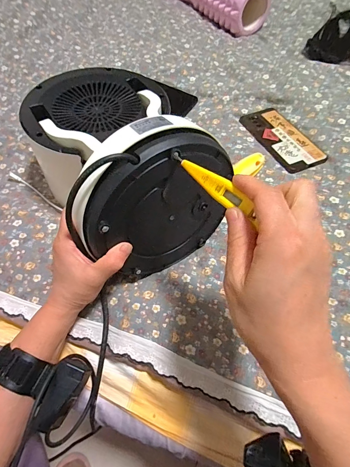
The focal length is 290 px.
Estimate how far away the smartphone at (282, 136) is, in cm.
51.5
